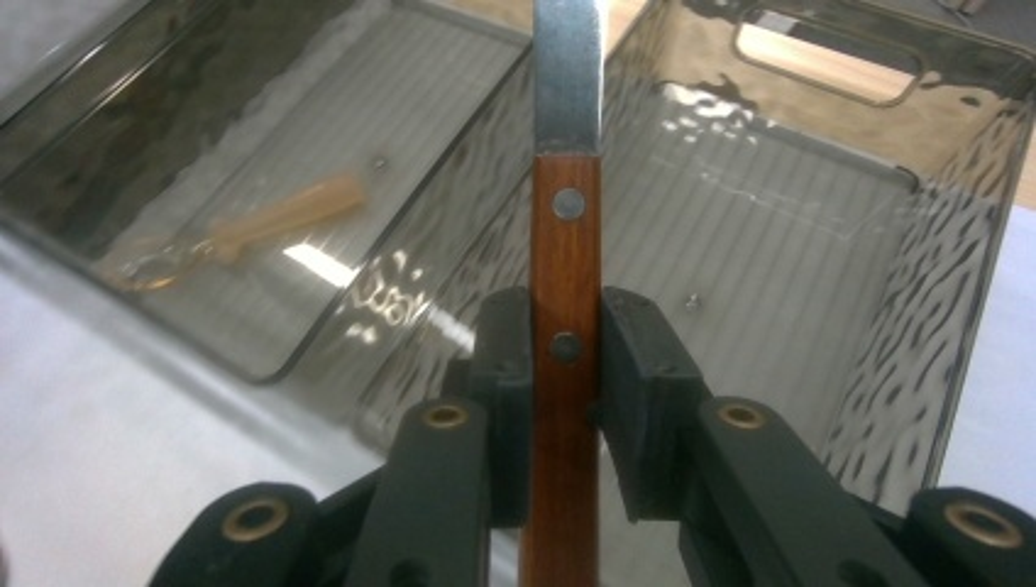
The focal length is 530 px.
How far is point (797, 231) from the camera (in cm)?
26.6
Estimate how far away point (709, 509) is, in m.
0.064
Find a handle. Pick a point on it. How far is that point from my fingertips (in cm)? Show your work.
Where the fingertips would meet: at (559, 324), depth: about 11.2 cm
Handle: at (333, 196), depth: about 27.0 cm
Ahead = object depth - fingertip depth = 27.0 - 11.2 = 15.8 cm
Right of the fingertips: about -10.2 cm
Down from the fingertips: about -5.6 cm
Distance = sqrt(ahead^2 + right^2 + down^2) = sqrt(15.8^2 + (-10.2)^2 + (-5.6)^2) = 19.6 cm
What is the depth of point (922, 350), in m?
0.185
